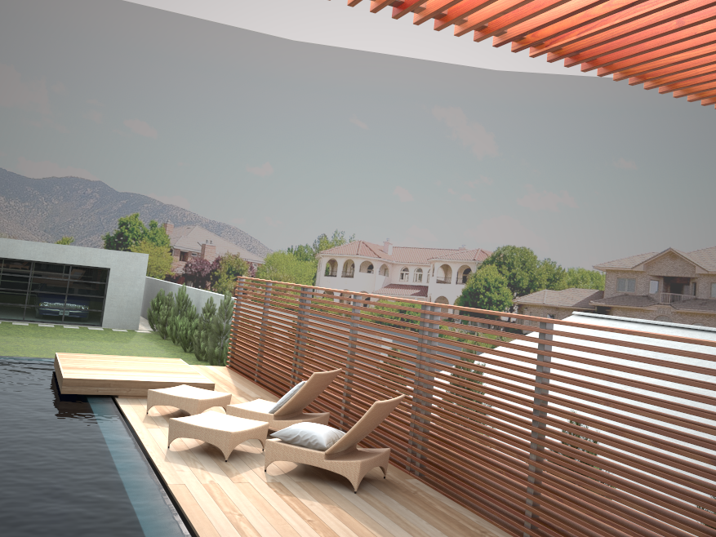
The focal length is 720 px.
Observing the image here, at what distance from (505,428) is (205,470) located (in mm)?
2797

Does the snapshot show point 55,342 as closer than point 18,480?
No

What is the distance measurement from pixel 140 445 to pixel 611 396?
806 cm

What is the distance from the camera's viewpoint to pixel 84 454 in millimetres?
7052

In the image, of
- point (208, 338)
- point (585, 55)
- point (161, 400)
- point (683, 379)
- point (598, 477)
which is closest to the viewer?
point (585, 55)

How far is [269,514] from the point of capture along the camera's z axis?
19.2 feet

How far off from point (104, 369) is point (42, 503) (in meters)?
5.23

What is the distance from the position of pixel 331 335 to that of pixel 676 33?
7038 millimetres

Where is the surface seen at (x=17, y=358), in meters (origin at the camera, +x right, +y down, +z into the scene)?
(-5.75, 1.51, 12.46)

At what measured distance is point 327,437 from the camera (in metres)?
7.02

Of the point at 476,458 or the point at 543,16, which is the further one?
the point at 476,458

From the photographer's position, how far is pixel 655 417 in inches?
187

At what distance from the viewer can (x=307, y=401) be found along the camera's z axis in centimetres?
868

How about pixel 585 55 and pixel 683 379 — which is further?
pixel 683 379

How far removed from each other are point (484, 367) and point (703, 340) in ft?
7.94

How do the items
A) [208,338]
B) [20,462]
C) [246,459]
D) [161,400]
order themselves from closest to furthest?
[20,462], [246,459], [161,400], [208,338]

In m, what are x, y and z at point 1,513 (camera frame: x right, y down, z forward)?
(-2.51, 1.72, 5.30)

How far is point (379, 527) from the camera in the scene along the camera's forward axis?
19.1 ft

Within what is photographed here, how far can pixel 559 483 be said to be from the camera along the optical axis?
18.2 feet

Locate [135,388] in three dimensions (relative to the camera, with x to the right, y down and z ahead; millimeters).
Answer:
(-2996, 1611, 9975)

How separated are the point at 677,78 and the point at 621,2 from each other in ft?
3.37

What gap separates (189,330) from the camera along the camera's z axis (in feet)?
68.9

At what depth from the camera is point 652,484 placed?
4728 mm
